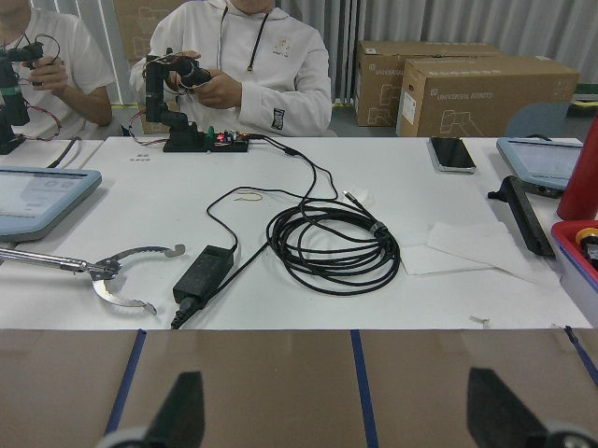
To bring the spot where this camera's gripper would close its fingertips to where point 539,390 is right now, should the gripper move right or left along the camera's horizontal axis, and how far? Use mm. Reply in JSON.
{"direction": "right", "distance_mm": 224}

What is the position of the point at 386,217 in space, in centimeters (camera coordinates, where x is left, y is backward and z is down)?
(-15.8, -80.5, -1.3)

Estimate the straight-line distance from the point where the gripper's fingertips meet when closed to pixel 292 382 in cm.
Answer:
29.3

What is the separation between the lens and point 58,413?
1.331 ft

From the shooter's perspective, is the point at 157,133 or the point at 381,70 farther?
the point at 381,70

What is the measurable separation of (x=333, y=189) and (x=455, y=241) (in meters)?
0.266

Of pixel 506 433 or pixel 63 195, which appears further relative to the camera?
pixel 63 195

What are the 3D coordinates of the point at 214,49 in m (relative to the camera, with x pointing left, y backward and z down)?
(0.252, -1.265, -0.510)

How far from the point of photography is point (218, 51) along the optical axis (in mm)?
1263

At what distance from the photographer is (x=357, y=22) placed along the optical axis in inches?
117.70

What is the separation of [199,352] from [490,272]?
1.527 ft

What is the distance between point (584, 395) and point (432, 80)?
2.221 m

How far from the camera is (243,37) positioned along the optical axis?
4.143 ft

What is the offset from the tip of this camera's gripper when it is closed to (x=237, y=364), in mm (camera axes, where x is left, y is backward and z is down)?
(77, -290, 88)

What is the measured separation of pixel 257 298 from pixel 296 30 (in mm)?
974

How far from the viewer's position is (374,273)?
676mm

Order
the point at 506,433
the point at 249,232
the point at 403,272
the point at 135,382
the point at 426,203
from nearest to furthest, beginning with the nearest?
the point at 506,433
the point at 135,382
the point at 403,272
the point at 249,232
the point at 426,203

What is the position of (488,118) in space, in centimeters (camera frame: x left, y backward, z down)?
(-109.5, -254.0, -62.1)

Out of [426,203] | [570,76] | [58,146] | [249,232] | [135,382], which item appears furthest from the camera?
[570,76]

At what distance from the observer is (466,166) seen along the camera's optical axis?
94.8 cm

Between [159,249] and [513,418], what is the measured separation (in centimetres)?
65.9

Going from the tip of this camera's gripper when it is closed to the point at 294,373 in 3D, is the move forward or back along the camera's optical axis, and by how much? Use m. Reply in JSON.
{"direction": "forward", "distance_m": 0.281}

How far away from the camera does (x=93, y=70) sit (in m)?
1.374

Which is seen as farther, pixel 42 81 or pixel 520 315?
pixel 42 81

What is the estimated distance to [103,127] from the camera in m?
1.415

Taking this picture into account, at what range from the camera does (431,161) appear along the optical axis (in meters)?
0.984

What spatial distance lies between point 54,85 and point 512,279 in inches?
45.79
